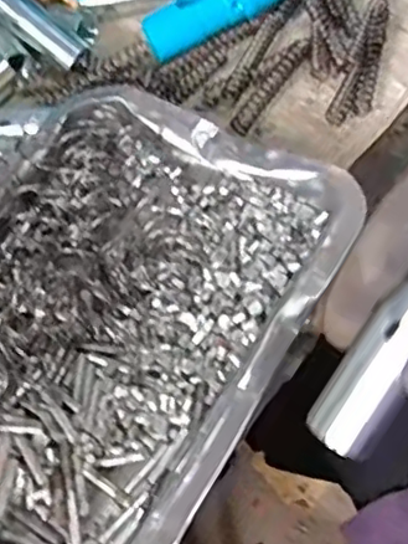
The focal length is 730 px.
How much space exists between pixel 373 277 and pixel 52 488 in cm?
16.6

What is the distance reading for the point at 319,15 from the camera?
1.547 ft

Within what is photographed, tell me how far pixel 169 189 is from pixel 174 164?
0.016m

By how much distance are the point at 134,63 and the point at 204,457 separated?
0.861 feet

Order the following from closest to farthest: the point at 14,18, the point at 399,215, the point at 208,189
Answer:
the point at 399,215 → the point at 208,189 → the point at 14,18

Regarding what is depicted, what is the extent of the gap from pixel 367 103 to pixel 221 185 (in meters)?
0.109

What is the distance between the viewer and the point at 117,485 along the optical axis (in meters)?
0.312

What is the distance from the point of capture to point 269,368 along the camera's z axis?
32.1 cm

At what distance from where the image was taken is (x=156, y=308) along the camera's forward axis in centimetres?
36.0

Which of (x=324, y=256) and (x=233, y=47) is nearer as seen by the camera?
(x=324, y=256)

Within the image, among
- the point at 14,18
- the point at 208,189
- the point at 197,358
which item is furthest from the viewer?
the point at 14,18

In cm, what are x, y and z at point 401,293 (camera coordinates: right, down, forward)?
(6.6, 0.8, 24.6)

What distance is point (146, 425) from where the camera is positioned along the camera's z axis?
1.082 feet

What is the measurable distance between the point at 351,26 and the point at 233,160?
0.151 meters

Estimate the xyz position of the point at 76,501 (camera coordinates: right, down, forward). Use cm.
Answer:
(-5.5, 9.9, 30.7)

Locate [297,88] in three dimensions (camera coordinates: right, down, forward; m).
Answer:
(0.057, -0.111, 0.455)

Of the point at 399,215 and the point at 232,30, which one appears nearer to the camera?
the point at 399,215

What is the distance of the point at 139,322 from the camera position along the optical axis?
1.176 ft

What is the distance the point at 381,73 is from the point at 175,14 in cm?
13.1

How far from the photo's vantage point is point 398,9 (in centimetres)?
48.4

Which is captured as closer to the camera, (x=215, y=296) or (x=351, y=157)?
(x=215, y=296)

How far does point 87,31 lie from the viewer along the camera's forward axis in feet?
1.597

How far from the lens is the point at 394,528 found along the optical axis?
0.455 metres
